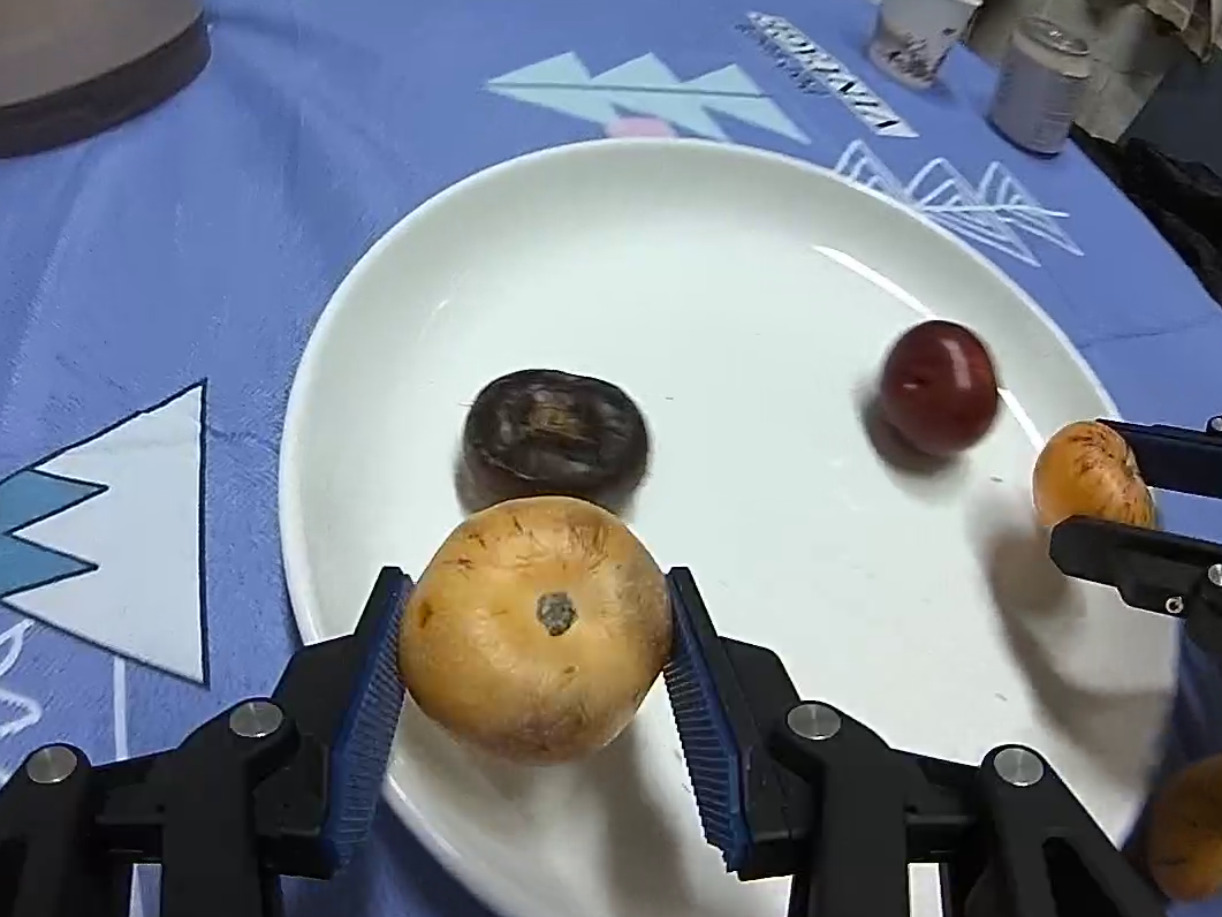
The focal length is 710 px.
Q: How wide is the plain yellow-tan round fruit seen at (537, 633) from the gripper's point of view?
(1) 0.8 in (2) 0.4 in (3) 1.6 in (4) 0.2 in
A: 3
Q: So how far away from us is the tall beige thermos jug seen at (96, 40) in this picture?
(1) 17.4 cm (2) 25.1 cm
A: 2
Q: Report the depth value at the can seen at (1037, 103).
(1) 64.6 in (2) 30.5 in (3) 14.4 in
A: 3
